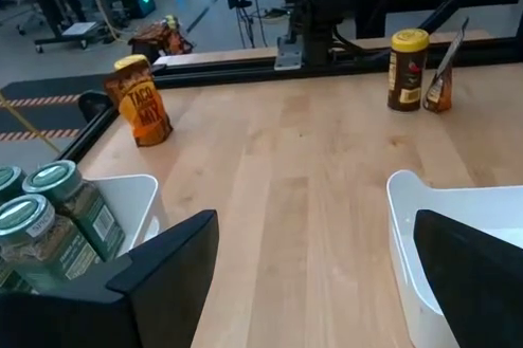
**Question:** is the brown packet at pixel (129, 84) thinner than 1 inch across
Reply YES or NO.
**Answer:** NO

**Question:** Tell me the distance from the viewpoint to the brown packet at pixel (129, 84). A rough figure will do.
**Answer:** 48 centimeters

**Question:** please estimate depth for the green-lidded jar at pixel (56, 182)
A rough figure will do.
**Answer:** 29 centimeters

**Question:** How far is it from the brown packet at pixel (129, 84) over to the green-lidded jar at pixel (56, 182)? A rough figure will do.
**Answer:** 23 centimeters

